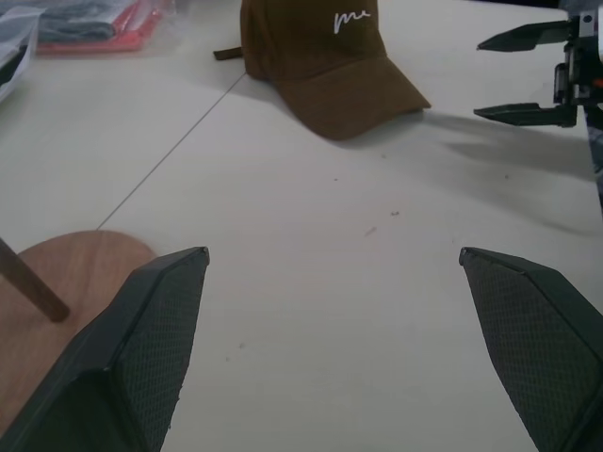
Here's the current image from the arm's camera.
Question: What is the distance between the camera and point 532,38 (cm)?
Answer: From the viewpoint of this photo, point 532,38 is 33.6 cm away.

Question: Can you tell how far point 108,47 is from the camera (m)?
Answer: Point 108,47 lies at roughly 0.471 m from the camera.

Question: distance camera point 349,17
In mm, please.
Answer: From the lens, point 349,17 is about 363 mm away.

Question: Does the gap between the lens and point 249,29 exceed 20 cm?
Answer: Yes.

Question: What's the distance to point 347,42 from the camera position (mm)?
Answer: From the lens, point 347,42 is about 370 mm away.

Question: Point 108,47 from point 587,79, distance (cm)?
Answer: The segment joining point 108,47 and point 587,79 has a length of 52.2 cm.

